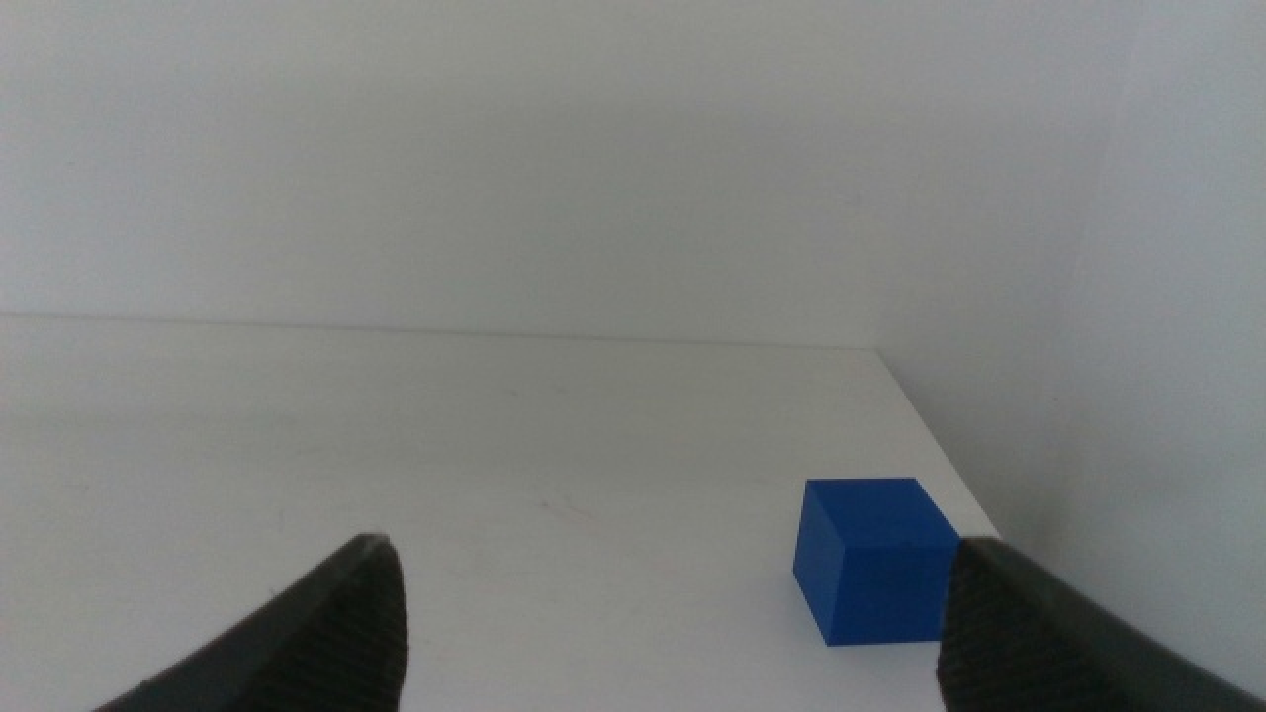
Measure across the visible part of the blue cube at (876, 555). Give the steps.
Actual size ≈ 6.9 cm
Edge pixels: (876, 479), (876, 643)
Size in the image = 643 − 479 = 164 px
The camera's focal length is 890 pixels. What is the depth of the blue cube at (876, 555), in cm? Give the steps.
Distance from the camera = focal length × actual size ÷ size in the image = 890 × 6.9 ÷ 164 = 37.4 cm
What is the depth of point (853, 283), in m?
0.657
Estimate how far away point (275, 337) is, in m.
0.639
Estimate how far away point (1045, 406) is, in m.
0.693
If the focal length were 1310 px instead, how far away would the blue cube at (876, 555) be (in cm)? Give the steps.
Distance from the camera = focal length × actual size ÷ size in the image = 1310 × 6.9 ÷ 164 = 55.1 cm
